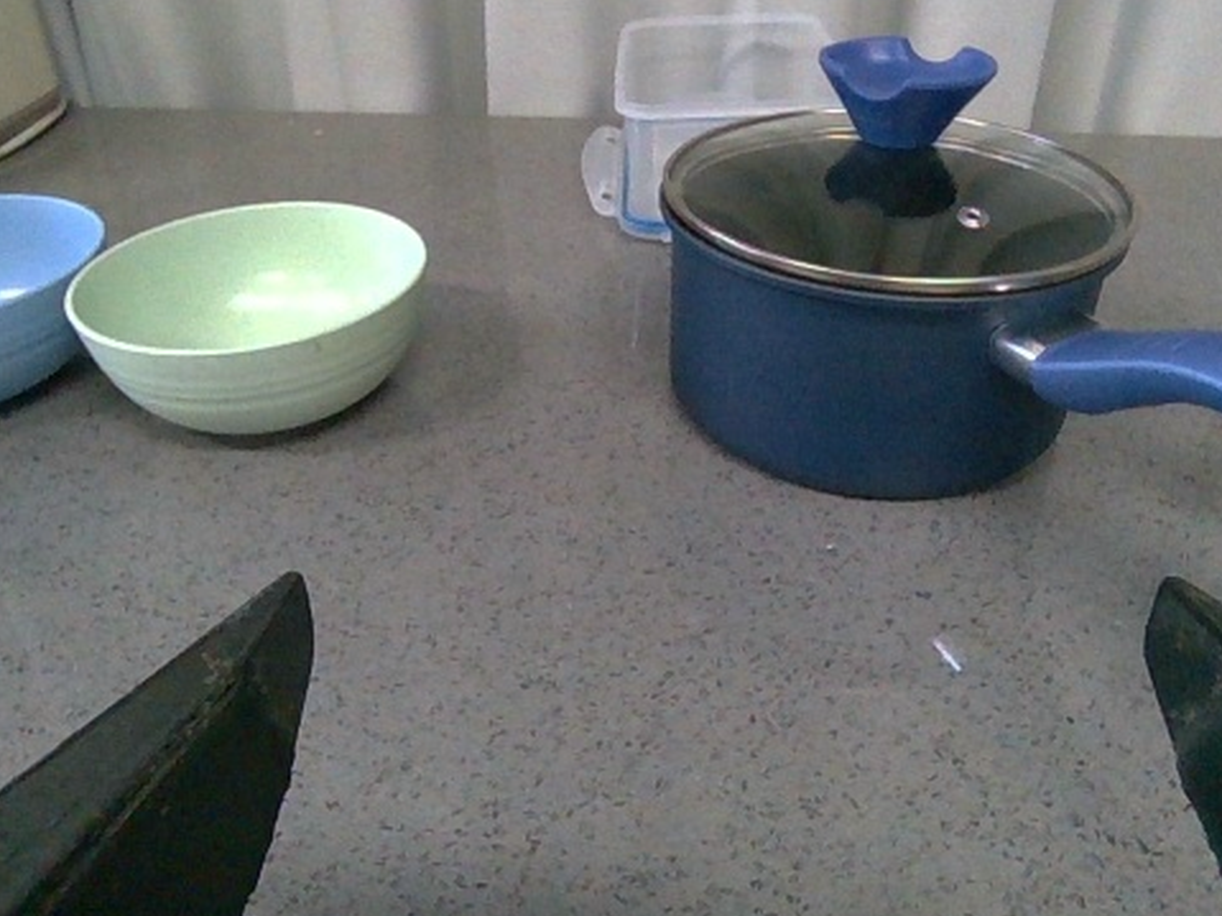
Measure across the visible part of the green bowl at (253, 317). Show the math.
Actual span ≈ 12.6 cm
Opposite edges: (70, 317), (417, 317)
Span in the image = 417 - 70 = 347 px
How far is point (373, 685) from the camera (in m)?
0.29
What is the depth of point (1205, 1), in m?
0.67
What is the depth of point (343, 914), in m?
0.23
